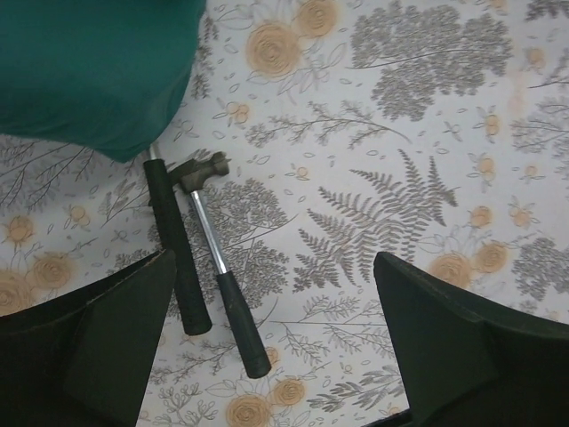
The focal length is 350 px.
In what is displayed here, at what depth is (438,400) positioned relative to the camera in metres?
0.091

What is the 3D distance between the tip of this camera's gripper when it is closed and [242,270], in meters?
0.140

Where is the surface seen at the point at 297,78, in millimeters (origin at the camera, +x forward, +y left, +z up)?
(263, -15, 104)

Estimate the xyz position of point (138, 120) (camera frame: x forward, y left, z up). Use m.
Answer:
(0.161, 0.065, 0.045)

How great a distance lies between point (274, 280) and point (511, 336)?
9.13 inches

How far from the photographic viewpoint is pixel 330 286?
0.294 meters

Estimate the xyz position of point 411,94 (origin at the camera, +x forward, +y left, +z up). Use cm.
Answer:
(27.4, -10.6, 9.6)

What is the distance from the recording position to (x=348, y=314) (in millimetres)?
300

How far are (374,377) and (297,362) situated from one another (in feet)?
0.242

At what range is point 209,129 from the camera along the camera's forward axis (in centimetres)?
26.3

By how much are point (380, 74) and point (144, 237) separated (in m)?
0.223

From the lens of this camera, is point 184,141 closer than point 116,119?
No

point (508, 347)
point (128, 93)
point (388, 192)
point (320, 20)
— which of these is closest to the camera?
point (508, 347)

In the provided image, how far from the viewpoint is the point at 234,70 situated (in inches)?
10.13

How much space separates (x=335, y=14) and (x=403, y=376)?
9.78 inches

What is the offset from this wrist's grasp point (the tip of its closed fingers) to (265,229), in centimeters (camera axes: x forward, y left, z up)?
(13.1, 0.8, 0.7)

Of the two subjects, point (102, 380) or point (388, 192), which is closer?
point (102, 380)

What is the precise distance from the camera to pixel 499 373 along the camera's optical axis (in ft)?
0.217

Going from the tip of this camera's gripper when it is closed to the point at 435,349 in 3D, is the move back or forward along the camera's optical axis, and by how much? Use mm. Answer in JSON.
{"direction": "back", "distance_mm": 57}

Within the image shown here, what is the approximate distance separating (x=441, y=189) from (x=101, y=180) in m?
0.271

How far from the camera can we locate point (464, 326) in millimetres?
78

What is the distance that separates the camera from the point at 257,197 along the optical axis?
0.903 feet

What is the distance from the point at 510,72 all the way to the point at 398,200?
136mm

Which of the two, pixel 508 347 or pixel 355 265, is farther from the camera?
pixel 355 265

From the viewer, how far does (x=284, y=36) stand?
0.843 feet

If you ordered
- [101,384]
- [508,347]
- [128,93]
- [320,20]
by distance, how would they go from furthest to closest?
[320,20]
[128,93]
[101,384]
[508,347]

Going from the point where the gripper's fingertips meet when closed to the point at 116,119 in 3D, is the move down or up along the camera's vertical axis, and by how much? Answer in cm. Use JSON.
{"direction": "up", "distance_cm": 5.8}
